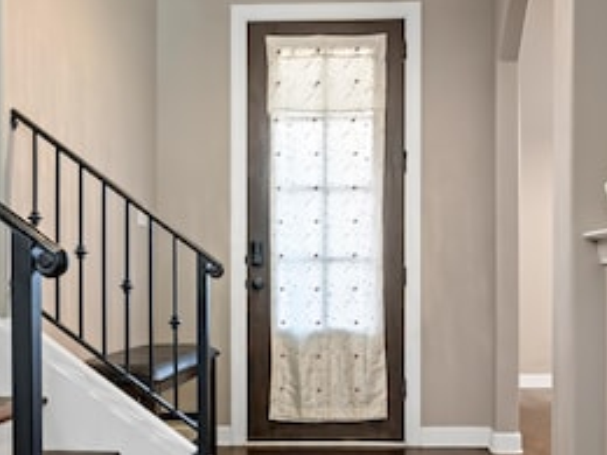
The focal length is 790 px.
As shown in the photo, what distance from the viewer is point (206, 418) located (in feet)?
8.88

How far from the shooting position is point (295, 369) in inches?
172

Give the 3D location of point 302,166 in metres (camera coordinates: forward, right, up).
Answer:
(4.41, 0.00, 0.33)

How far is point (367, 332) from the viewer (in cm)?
434

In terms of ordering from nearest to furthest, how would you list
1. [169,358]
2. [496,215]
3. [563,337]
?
[563,337], [169,358], [496,215]

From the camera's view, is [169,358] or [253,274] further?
[253,274]

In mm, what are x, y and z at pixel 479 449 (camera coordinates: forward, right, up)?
(4197, 961, -1207)

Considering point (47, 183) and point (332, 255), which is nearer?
point (47, 183)

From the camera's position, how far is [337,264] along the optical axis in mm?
4363

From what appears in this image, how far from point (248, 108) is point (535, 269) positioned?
2.95 metres

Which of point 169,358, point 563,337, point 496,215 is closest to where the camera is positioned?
point 563,337

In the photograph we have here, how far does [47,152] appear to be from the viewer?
3.06 m

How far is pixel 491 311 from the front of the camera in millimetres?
4263

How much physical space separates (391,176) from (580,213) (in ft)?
6.08

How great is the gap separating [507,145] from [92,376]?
2531mm

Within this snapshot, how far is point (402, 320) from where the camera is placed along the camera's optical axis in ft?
14.2

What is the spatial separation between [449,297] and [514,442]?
85cm

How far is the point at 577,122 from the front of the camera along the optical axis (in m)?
2.57

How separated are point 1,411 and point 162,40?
2.69 m

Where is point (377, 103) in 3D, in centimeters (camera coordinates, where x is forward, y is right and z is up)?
(436, 41, 67)

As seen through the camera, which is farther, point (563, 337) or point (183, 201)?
point (183, 201)

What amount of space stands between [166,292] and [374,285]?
3.71 feet

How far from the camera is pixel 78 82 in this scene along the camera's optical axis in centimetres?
337
